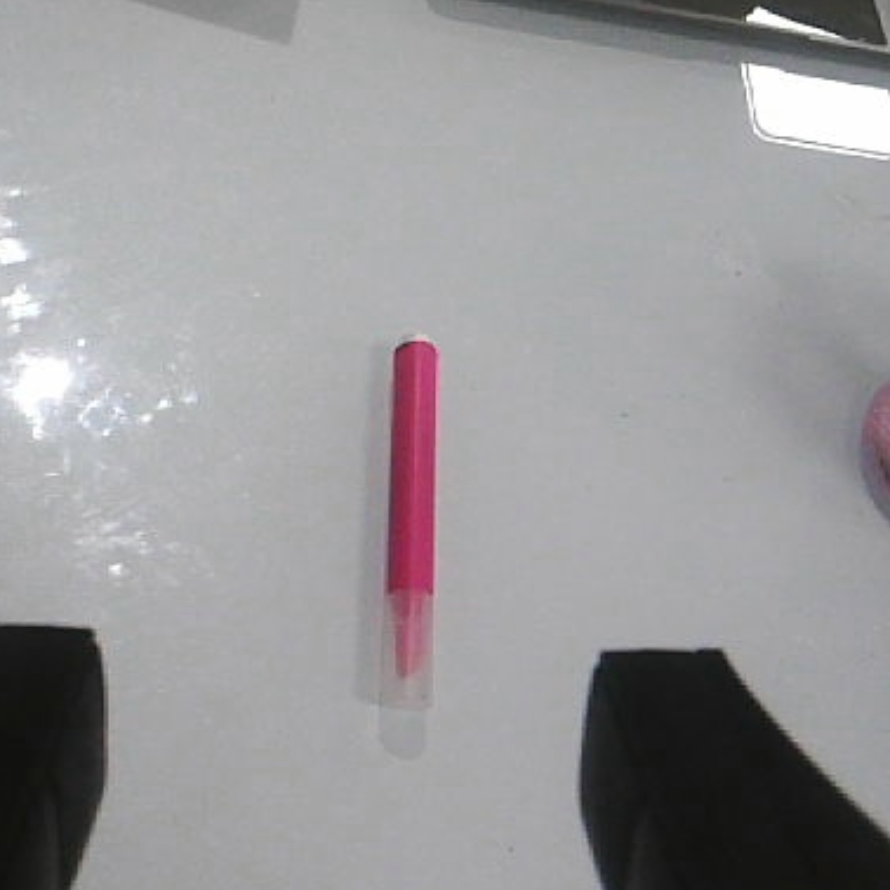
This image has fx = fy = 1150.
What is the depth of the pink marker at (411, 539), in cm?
39.5
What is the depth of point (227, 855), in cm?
32.8
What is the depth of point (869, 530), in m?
0.429
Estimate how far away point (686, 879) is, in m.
0.081
